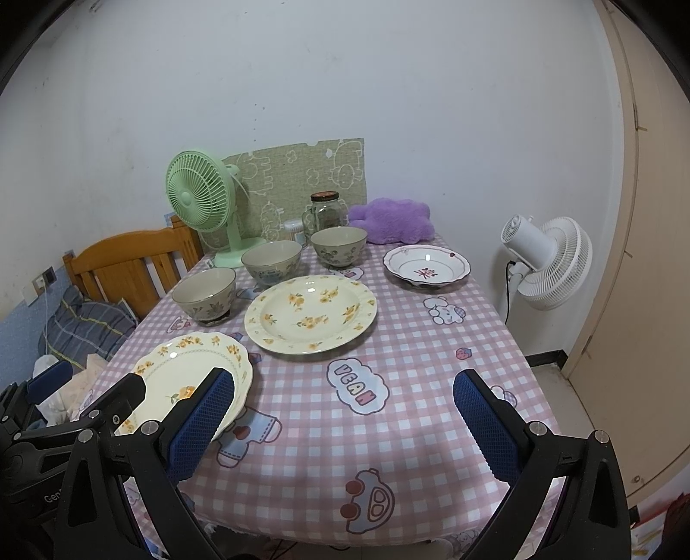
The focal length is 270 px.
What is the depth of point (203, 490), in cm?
19.1
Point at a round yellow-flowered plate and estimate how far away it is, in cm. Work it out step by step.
Location: (311, 314)
Edges: (245, 329), (375, 299)
Apparent size = √((375 − 245)² + (329 − 299)²) = 133 px
True size ≈ 20.2 cm
Distance = focal length × true size ÷ apparent size = 270 × 20.2 ÷ 133 = 41.0 cm
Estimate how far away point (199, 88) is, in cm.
51.9
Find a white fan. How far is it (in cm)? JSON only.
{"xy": [548, 262], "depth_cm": 55.7}
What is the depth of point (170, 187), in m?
0.50
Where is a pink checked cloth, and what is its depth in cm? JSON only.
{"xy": [410, 344], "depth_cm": 36.3}
